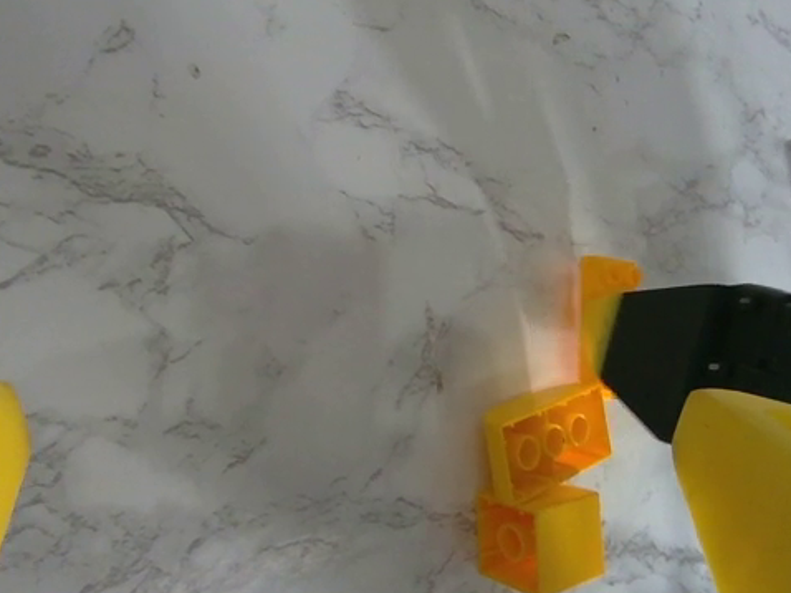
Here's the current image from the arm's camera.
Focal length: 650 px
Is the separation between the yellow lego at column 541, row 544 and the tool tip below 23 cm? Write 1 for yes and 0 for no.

1

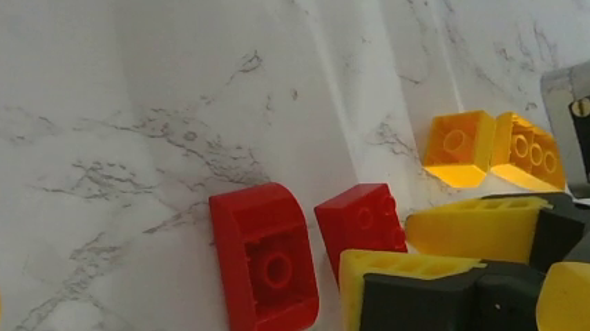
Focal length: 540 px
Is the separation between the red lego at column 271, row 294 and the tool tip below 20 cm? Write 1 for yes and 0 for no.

1

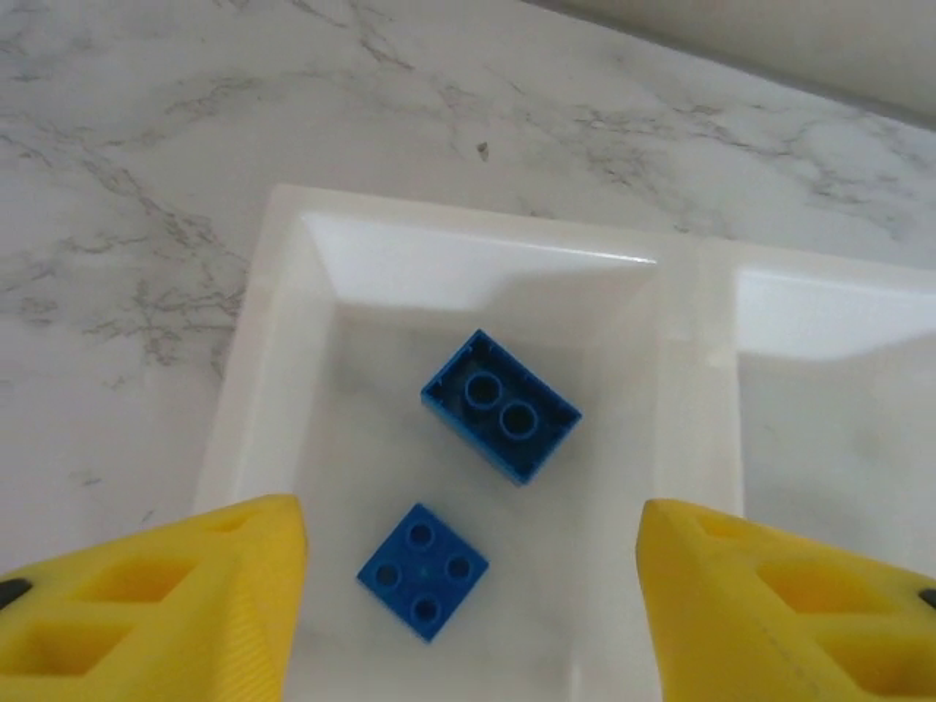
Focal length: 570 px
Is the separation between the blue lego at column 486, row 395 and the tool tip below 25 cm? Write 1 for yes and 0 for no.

1

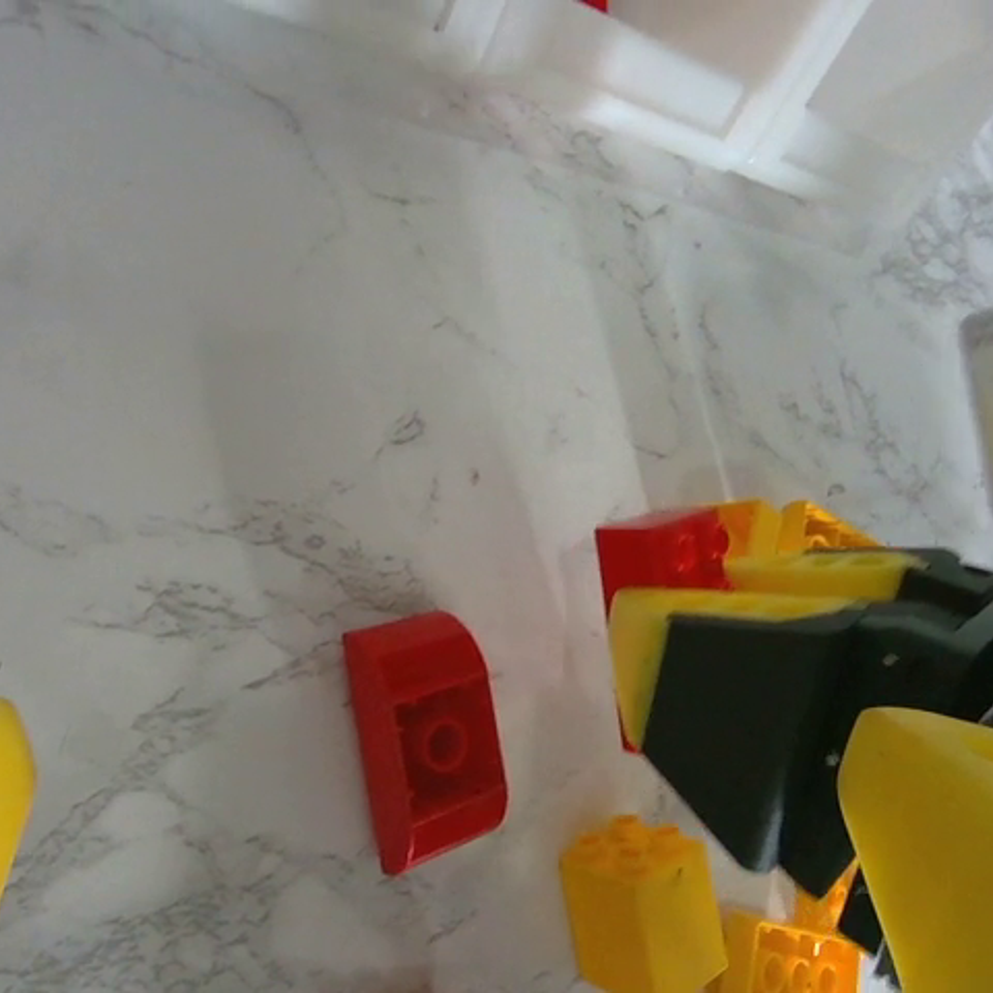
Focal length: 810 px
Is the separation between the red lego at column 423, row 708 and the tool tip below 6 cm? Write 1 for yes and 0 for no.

0

